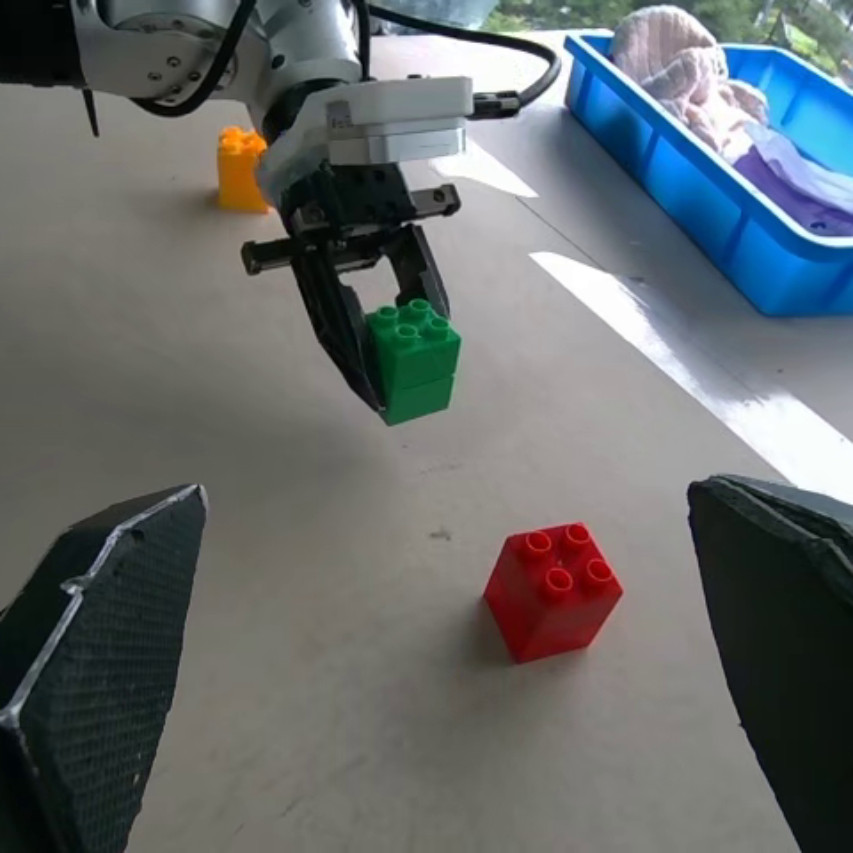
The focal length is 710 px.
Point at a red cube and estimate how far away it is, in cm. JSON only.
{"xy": [551, 594], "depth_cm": 21.5}
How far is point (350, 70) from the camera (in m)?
0.290
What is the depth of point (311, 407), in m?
0.308
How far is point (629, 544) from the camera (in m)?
0.276
